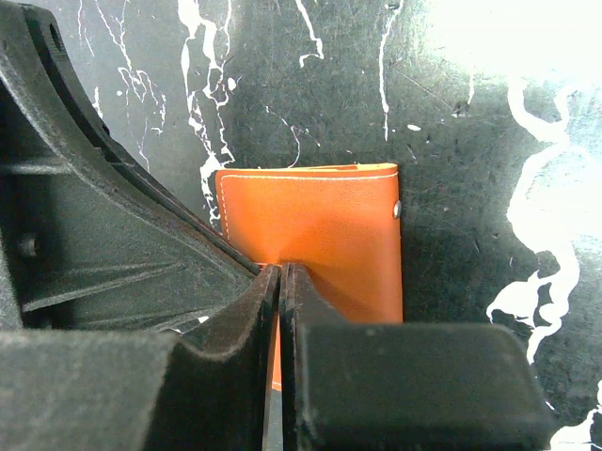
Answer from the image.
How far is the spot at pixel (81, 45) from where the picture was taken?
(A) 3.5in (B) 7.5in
B
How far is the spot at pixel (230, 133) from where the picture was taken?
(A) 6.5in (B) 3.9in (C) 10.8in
A
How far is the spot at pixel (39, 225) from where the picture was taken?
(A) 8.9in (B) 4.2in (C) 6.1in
B
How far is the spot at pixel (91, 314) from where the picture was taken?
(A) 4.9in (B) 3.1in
A
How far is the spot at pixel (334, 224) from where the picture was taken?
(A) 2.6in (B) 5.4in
B
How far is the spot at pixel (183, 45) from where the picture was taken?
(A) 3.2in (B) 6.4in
B
